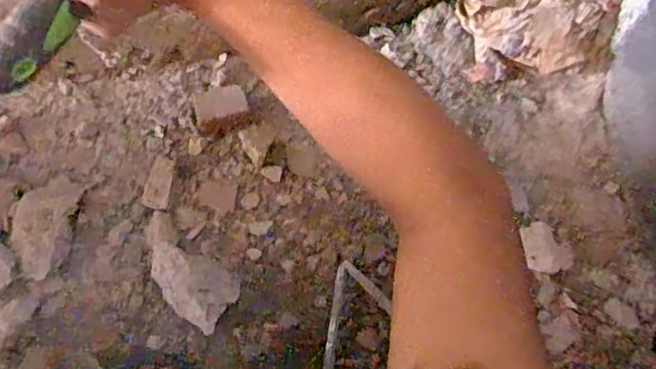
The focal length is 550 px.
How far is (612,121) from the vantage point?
67.9 centimetres

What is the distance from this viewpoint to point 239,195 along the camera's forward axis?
71.4cm

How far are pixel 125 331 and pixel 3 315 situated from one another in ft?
0.456

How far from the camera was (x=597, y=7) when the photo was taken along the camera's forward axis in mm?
615

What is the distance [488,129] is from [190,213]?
15.81 inches

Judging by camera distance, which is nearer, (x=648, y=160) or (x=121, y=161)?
(x=648, y=160)

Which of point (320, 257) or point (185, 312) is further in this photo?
point (320, 257)

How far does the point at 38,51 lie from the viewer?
0.310 meters

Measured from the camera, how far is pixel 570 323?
636mm

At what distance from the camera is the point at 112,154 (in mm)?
720

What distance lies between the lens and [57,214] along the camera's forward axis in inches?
27.02

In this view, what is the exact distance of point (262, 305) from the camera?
690mm

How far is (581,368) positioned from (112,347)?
1.820 feet

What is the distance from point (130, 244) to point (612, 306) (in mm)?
606

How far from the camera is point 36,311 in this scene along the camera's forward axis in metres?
0.657

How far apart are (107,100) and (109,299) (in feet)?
0.848

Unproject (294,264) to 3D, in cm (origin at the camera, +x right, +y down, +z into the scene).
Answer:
(-4.3, 10.2, 69.7)

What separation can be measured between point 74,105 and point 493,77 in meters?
0.545

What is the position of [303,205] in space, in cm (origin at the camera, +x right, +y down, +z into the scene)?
(-3.2, 2.7, 70.5)

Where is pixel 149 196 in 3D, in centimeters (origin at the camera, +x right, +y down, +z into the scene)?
(-22.7, 1.5, 69.8)

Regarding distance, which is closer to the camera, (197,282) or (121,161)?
(197,282)
